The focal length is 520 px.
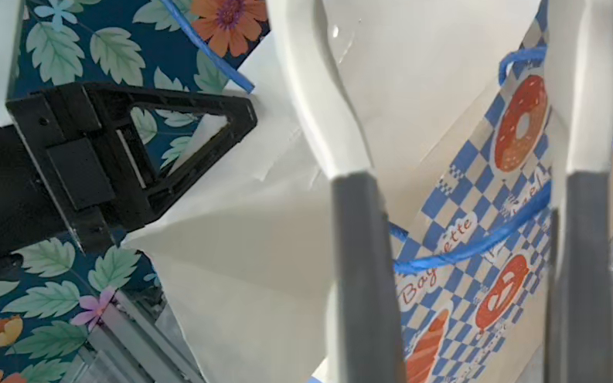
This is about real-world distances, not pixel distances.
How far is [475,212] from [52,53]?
51.8cm

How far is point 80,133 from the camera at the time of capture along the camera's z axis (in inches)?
10.77

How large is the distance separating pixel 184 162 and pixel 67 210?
57mm

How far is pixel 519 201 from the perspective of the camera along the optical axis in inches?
10.31

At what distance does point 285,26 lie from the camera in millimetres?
83

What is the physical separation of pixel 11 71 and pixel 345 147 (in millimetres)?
245

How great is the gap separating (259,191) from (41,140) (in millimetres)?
115

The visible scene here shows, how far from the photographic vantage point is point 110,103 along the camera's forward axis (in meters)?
0.28

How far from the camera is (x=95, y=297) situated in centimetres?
75.4

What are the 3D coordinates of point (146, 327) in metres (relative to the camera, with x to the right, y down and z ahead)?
(-0.181, 0.159, 0.717)

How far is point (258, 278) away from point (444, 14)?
184 millimetres

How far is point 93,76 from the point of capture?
657mm

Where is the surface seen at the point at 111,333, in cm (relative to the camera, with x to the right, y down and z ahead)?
(-22.7, 17.0, 74.9)

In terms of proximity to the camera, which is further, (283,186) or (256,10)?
(256,10)

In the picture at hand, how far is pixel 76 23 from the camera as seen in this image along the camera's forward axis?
63.3 centimetres

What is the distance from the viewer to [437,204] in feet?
0.72

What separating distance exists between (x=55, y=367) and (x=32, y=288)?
0.11 metres

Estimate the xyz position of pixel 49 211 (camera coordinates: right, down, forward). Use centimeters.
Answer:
(-10.7, 1.0, 28.2)

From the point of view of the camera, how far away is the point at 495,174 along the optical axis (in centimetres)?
23.6
